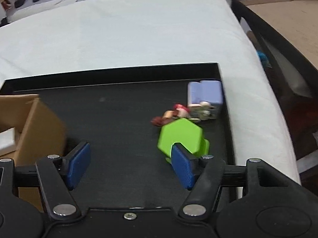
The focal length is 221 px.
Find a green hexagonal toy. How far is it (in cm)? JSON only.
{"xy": [182, 136], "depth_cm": 23.8}
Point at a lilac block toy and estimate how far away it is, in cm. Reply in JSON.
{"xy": [205, 94], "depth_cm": 27.8}
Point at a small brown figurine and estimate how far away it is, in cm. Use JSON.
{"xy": [172, 116], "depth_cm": 27.7}
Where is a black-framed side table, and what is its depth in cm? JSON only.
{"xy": [307, 29], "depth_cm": 39.6}
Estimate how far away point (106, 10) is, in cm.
54.4
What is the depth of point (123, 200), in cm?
25.6
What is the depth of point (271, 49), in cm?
38.1
